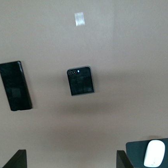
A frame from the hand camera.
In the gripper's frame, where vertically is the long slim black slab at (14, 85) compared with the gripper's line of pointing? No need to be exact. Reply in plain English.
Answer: Seen from the wrist camera, the long slim black slab at (14, 85) sits off the gripper axis vertically, at 0.07 m up.
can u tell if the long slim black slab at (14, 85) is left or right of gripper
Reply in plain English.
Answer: Measured against the claw, the long slim black slab at (14, 85) lies left.
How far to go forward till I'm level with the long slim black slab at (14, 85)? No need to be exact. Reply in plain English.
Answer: Moving straight along its axis, the tool tip reaches the level of the long slim black slab at (14, 85) after 0.32 m.
